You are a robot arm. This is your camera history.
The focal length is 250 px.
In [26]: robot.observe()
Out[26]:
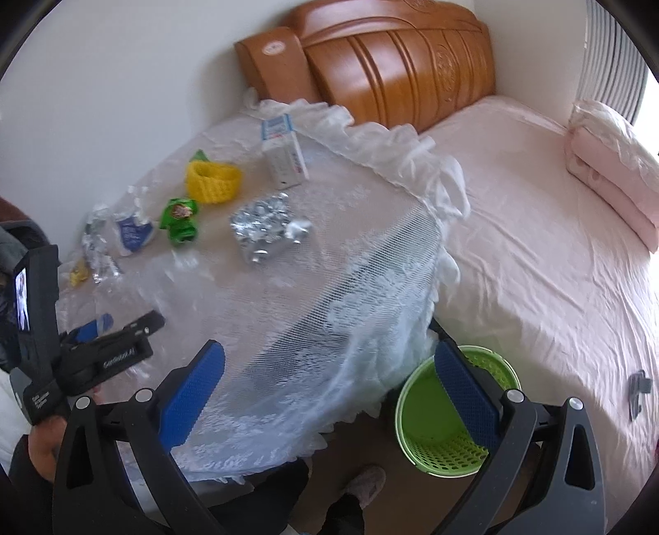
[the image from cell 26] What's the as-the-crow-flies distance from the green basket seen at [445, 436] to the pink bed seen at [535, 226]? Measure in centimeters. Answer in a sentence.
I'd say 64.9 cm.
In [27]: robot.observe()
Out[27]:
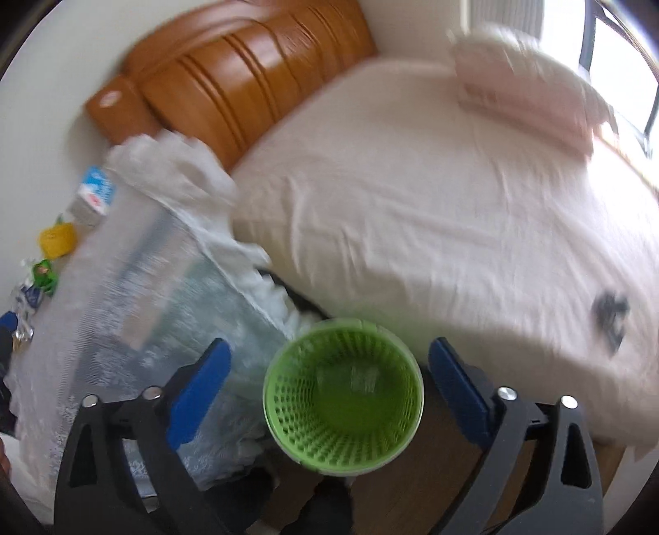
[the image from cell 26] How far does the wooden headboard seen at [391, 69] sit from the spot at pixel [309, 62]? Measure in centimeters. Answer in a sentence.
I'd say 28.3 cm.
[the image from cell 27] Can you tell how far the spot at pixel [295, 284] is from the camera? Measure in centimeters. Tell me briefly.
Looks like 56.0 cm.
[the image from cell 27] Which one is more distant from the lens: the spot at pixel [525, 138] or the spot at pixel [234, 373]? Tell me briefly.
Farther: the spot at pixel [525, 138]
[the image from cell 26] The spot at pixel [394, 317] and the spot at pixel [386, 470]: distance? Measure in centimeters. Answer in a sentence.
I'd say 83.2 cm.
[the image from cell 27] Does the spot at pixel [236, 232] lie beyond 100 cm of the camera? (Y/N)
N
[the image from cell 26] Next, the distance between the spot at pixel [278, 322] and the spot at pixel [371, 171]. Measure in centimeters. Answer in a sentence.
The distance is about 21.2 cm.
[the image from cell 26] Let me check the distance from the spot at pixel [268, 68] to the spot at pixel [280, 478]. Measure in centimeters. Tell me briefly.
Around 109.6 cm, point to point.
